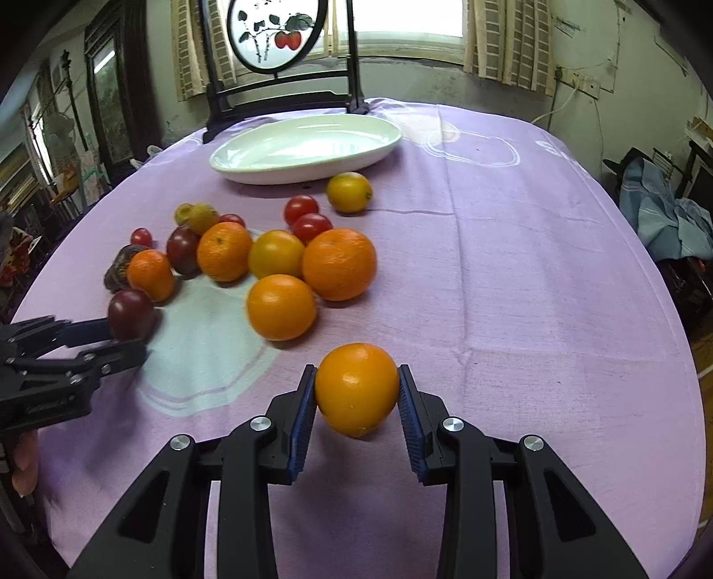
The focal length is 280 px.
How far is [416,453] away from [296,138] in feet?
1.471

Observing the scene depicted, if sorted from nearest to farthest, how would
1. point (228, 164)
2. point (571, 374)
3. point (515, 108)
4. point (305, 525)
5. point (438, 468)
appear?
point (438, 468), point (305, 525), point (571, 374), point (228, 164), point (515, 108)

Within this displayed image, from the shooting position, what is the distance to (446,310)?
0.163 meters

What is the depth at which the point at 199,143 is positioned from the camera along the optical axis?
48.4 cm

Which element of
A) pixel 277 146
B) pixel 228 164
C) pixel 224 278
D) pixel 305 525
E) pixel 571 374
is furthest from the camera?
pixel 277 146

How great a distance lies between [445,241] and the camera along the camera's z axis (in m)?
0.205

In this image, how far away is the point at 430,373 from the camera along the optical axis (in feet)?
0.452

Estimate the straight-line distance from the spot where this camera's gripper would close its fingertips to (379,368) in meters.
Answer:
0.027

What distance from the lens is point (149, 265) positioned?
0.158 m

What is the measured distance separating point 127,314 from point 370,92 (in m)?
1.167

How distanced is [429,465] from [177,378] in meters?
0.151

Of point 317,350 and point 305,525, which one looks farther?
point 317,350

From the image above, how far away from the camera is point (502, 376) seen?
0.131 m

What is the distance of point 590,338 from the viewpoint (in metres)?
0.135

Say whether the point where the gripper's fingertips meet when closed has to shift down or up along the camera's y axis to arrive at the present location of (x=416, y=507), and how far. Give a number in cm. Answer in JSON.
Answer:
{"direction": "down", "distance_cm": 5.4}

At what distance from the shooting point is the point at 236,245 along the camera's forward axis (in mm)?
172

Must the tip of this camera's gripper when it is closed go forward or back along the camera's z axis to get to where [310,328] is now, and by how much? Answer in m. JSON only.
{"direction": "forward", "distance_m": 0.032}

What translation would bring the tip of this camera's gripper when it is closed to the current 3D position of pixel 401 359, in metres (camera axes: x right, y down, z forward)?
(0.022, -0.006, 0.015)

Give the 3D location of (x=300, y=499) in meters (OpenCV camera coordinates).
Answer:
(-0.026, 0.089, 0.100)

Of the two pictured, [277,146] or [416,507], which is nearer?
[416,507]

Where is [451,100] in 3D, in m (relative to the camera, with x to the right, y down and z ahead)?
(0.374, -0.807, 0.829)

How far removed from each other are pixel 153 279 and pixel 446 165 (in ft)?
1.063

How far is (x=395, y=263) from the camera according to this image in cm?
19.2

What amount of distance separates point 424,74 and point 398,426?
3.850 feet

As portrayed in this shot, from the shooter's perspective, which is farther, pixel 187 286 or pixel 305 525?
pixel 187 286

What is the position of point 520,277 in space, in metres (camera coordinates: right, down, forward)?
(0.118, -0.019, 0.175)

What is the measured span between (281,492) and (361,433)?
5.0cm
